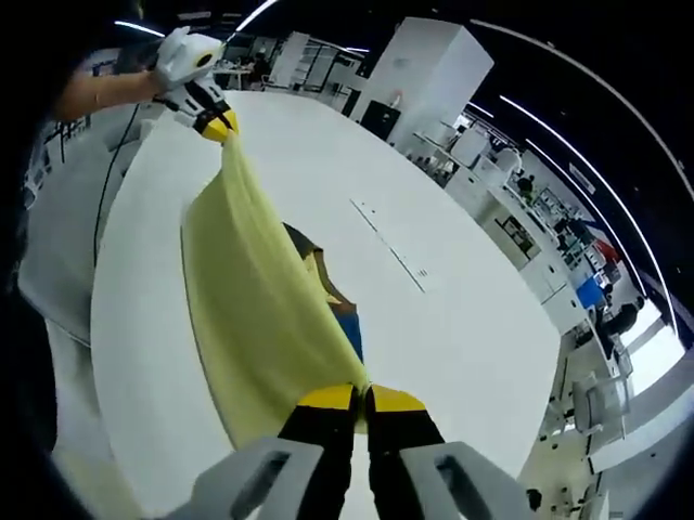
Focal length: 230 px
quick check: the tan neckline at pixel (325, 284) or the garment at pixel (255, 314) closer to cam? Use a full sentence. Checking the tan neckline at pixel (325, 284) against the garment at pixel (255, 314), the one with less depth is the garment.
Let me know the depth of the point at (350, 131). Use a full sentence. The distance between the lens and the point at (350, 131) is 101.8 centimeters.
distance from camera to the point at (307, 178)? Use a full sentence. The estimated depth of the point at (307, 178) from the camera is 53.1 centimeters.
